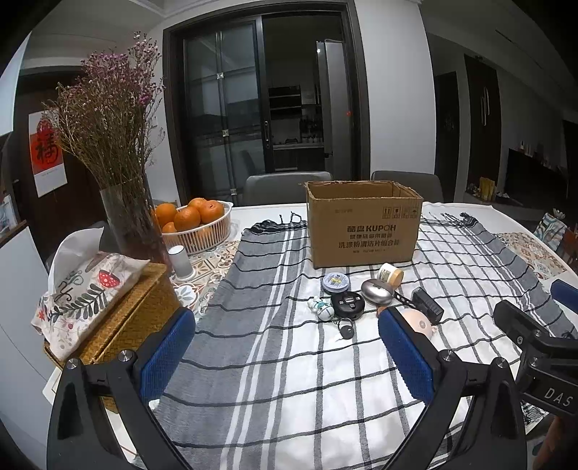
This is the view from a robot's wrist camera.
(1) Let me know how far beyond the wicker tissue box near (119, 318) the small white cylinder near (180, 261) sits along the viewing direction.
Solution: I'd say 21.0 cm.
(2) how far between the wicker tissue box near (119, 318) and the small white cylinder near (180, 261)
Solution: That's roughly 22.0 cm.
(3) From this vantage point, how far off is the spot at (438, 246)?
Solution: Approximately 49.6 cm.
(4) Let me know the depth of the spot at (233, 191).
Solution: Its depth is about 181.3 cm.
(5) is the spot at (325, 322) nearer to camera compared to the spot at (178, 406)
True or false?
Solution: False.
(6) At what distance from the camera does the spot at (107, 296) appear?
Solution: Approximately 23.3 cm.
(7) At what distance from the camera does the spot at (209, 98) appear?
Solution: Somewhere near 142.0 cm.
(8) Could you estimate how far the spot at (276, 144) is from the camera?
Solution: That's 337.6 cm.
